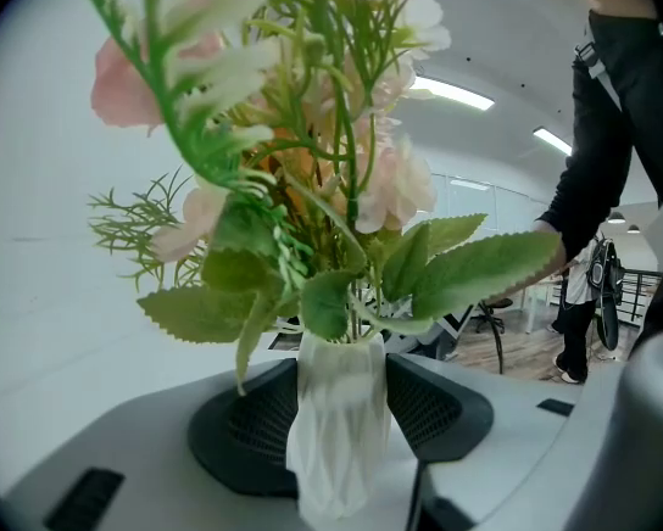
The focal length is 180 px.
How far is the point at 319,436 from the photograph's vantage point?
8.3 centimetres

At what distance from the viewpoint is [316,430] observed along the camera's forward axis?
0.277ft

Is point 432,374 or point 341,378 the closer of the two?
point 432,374

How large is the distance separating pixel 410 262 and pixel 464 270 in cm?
2.4

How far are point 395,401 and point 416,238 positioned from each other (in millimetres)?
83

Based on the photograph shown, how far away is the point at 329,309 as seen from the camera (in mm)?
83

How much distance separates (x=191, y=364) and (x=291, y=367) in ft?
1.49

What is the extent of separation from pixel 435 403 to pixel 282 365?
67mm

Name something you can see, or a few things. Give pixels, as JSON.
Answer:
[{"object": "white vase", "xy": [338, 451]}]

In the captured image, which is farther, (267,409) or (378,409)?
(378,409)

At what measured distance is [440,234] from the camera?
0.08 m

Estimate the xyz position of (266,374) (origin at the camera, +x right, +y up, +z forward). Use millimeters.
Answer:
(-27, -45, 67)

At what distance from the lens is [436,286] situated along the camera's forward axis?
71 millimetres

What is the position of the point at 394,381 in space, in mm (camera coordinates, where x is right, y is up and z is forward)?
(31, -58, 80)

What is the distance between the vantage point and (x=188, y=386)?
0.05m

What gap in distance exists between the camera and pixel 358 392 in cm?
8.4

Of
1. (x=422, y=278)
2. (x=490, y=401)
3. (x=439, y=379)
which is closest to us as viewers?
(x=490, y=401)

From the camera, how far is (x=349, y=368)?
0.09 meters
